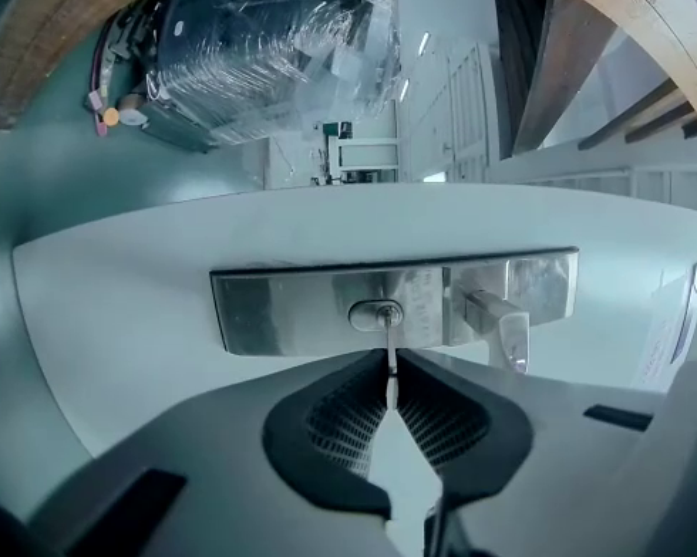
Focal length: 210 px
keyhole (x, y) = (386, 314)
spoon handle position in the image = Not found
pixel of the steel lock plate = (290, 311)
